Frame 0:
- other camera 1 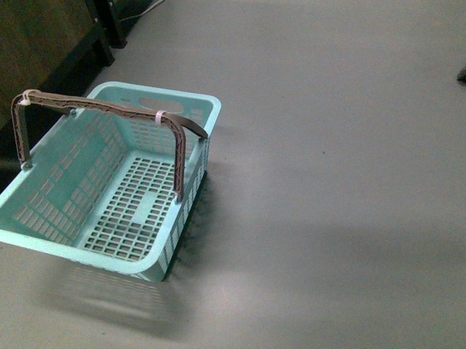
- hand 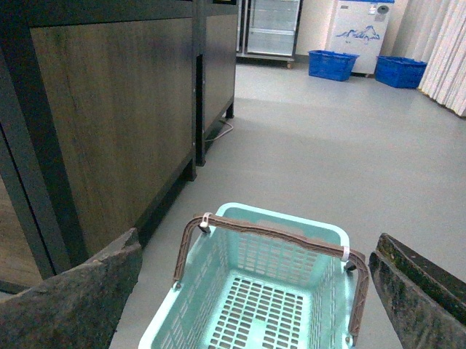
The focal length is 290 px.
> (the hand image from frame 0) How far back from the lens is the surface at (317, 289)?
66.7 centimetres.
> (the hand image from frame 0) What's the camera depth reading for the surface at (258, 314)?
64.6 centimetres.
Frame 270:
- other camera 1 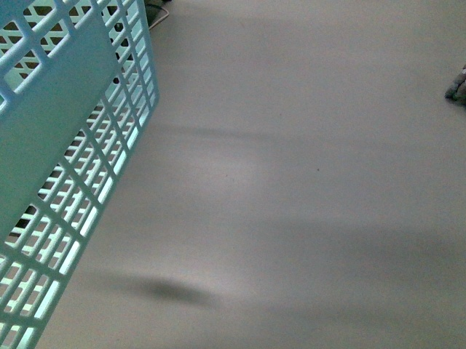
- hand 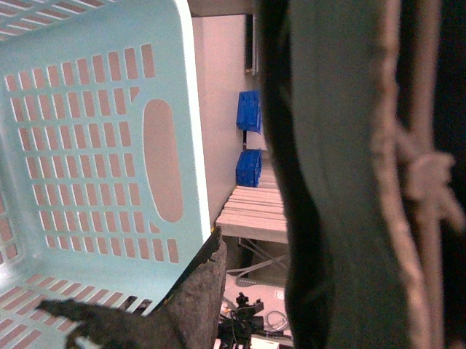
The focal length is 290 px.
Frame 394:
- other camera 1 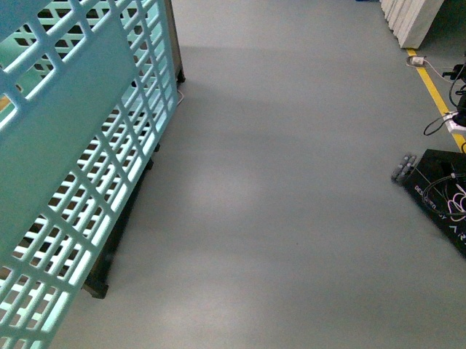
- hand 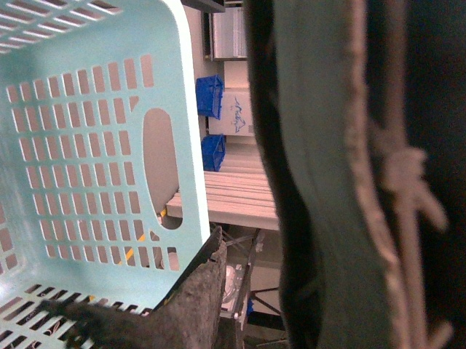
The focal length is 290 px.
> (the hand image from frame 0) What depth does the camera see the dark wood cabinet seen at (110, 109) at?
51.5 centimetres.
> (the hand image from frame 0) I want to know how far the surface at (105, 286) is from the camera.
7.8 centimetres.
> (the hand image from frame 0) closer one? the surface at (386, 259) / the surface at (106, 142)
The surface at (386, 259).
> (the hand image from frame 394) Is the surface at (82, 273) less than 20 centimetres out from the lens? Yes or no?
No.
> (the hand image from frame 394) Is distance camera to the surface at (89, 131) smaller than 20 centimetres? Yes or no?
No.
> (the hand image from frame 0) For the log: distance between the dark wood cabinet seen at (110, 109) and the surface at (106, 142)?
5.9 centimetres.
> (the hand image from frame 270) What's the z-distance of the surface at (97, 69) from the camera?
24.2 centimetres.
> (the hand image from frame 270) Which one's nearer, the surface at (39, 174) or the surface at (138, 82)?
The surface at (138, 82).
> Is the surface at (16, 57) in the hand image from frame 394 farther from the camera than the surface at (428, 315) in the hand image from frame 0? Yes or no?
Yes.
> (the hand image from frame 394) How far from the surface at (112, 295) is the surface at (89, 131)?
17.0 centimetres.
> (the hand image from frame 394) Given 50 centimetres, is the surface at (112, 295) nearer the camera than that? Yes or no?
Yes.
